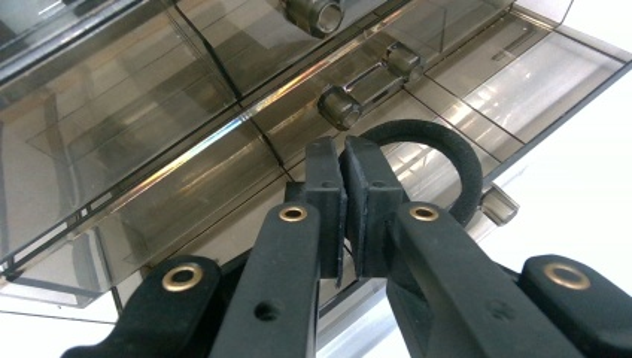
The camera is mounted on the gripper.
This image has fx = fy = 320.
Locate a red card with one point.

Not in frame.

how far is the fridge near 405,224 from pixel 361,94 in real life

No fridge in this image.

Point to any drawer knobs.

339,108

